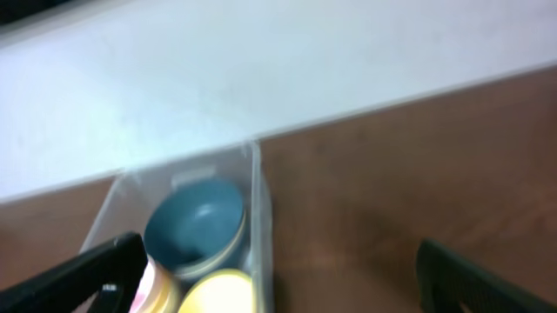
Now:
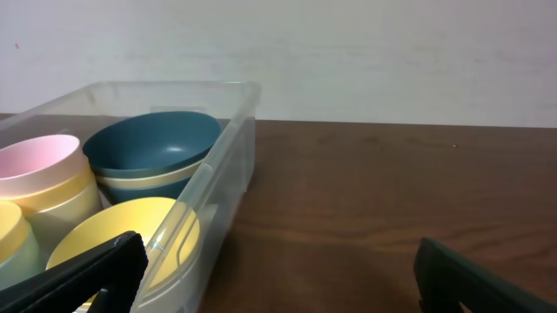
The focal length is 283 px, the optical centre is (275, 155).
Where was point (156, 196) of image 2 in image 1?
[220, 272]
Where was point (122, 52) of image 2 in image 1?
[117, 120]
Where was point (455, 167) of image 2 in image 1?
[433, 153]
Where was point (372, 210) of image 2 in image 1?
[373, 220]
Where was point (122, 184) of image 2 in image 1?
[192, 276]
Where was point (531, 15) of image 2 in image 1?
out of view
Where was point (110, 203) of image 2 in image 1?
[184, 283]
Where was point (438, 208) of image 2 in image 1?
[423, 203]
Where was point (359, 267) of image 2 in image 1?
[373, 276]
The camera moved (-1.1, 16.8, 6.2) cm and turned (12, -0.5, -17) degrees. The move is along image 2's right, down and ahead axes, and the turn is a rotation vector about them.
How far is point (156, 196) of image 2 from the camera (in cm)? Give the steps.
In image 1: (220, 272)
Lens distortion: small
Without the rotation = (220, 272) rotated by (-12, 0.5, 17) degrees = (172, 323)
Shift in y = 323 - 196 = 127 px
Pixels from centre = 323 - 155 = 168 px
Depth = (focal length × move down - pixels from centre × move ahead) / shift = (283 × 16.8 - 168 × 6.2) / 127 = (4754.4 - 1041.6) / 127 = 3712.8 / 127 = 29.2 cm
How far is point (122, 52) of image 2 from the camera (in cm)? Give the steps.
In image 1: (117, 120)
Lens distortion: small
Without the rotation = (117, 120) rotated by (-12, 0.5, 17) degrees = (131, 135)
Shift in y = 135 - 52 = 83 px
Pixels from centre = 135 - 155 = -20 px
Depth = (focal length × move down - pixels from centre × move ahead) / shift = (283 × 16.8 - (-20) × 6.2) / 83 = (4754.4 - (-124)) / 83 = 4878.4 / 83 = 58.8 cm
